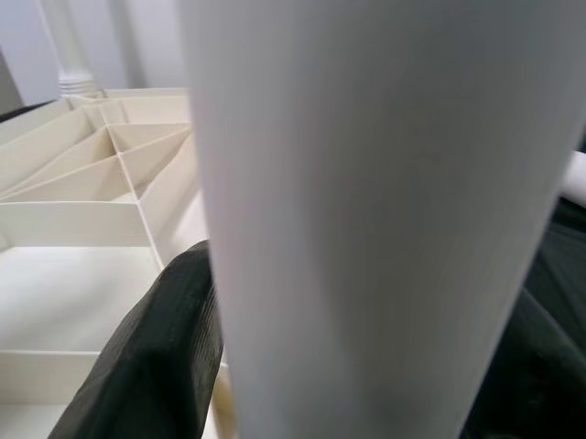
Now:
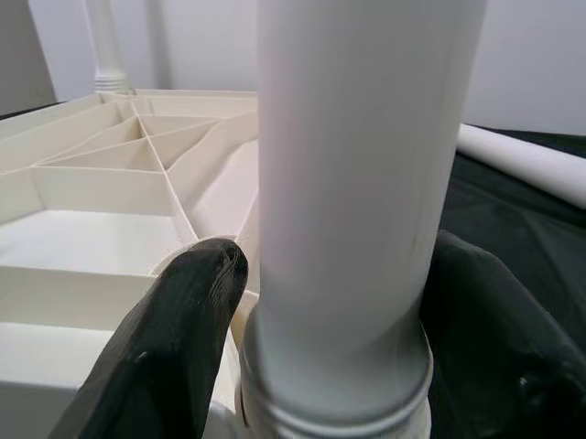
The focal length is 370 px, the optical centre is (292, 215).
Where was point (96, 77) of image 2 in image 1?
[61, 80]
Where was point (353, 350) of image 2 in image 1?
out of view
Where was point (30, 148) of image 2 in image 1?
out of view
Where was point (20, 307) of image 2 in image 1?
out of view
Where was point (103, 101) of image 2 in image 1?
[71, 108]
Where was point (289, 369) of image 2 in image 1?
out of view
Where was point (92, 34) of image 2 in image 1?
[51, 33]
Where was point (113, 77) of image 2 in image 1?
[79, 79]
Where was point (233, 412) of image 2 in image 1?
out of view
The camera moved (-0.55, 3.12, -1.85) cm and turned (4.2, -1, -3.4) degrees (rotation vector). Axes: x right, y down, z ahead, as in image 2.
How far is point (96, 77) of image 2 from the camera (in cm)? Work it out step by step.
Match in image 1: (61, 80)
Lens distortion: small
Without the rotation = (61, 80) rotated by (-4.2, 1, 3.4) degrees = (83, 99)
Disparity in y = 99 − 77 = 22 px
Pixels from centre = 99 − 215 = -116 px
Depth = (focal length × move down − pixels from centre × move ahead) ÷ disparity = (370 × 3.12 − (-116) × (-1.85)) ÷ 22 = (1154.4 − 214.6) ÷ 22 = 939.8 ÷ 22 = 42.7 cm
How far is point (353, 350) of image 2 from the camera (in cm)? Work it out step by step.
Match in image 1: out of view, so can't triangulate
Depth by eye ≈ 7.3 cm
